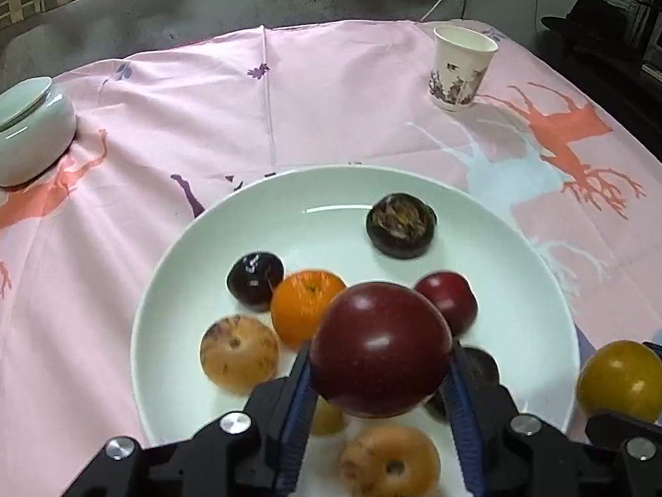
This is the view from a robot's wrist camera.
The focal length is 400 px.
what is distance of the white plate at column 514, row 252 to the camera -> 25.7 centimeters
Range to the paper cup at column 460, row 69? -> 38.0 centimeters
Estimate the camera's range to the dark red plum at column 381, row 349. -> 9.7 centimeters
teleop here, will the dark red plum at column 381, row 349 fit between the pads at 2 centimeters open? -> no
